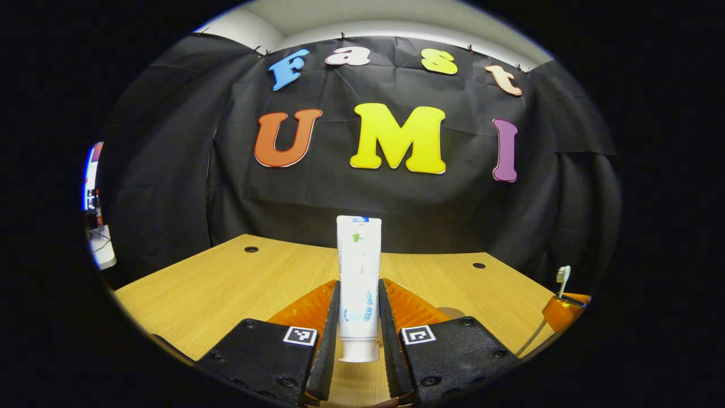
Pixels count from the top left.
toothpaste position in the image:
(358, 272)
